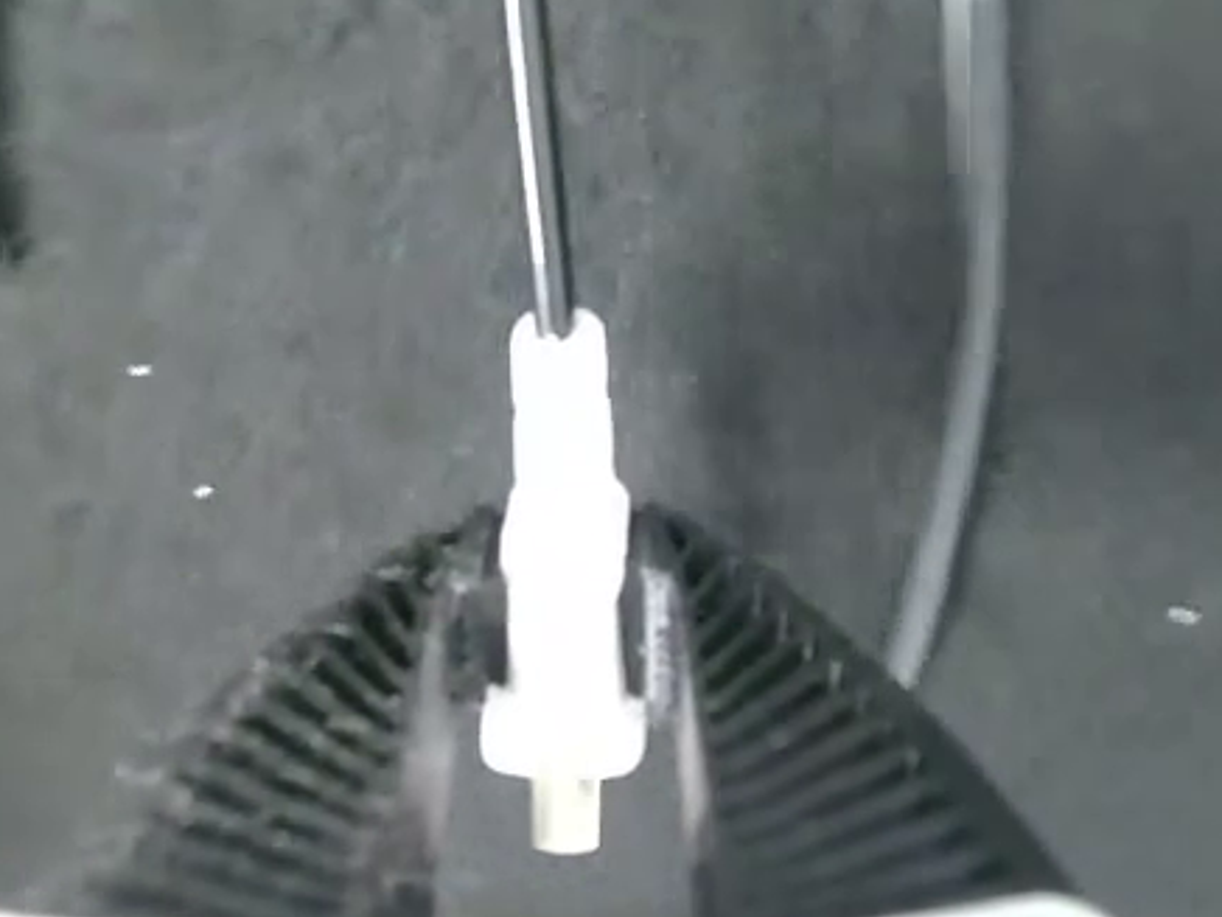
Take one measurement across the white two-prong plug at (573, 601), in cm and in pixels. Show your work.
True size ≈ 5.3 cm
Edge pixels: (556, 854), (594, 314)
Apparent size = √((594 - 556)² + (854 - 314)²) = 541 px
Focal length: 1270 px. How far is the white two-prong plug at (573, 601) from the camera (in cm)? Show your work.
Distance from the camera = focal length × true size / apparent size = 1270 × 5.3 / 541 = 12.4 cm
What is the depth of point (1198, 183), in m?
0.126
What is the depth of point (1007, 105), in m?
0.123
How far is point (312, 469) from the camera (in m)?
0.151
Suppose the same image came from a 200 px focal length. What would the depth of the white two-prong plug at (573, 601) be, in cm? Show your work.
Distance from the camera = focal length × true size / apparent size = 200 × 5.3 / 541 = 2.0 cm
